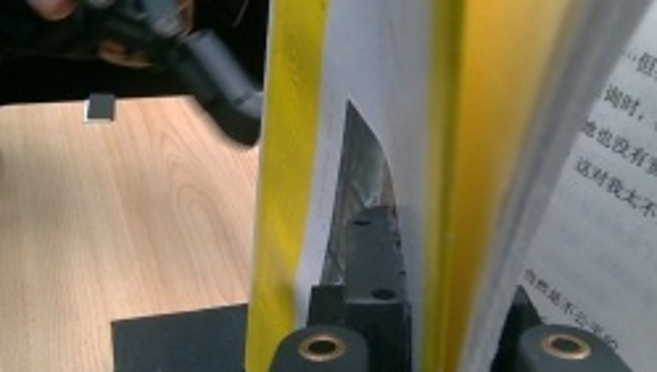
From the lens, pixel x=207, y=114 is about 20.8 cm away.
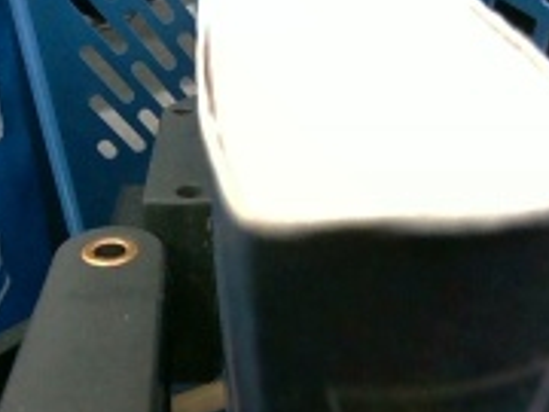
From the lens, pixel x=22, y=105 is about 17.9 cm away.
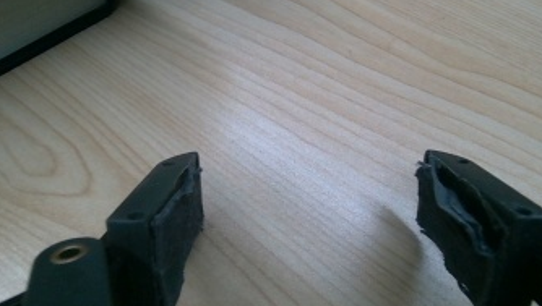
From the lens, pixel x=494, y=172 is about 11.8 cm away.
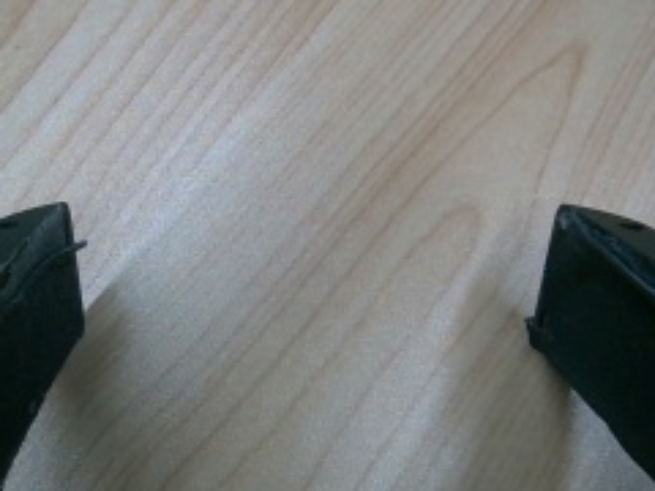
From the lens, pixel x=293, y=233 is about 10.8 cm away.
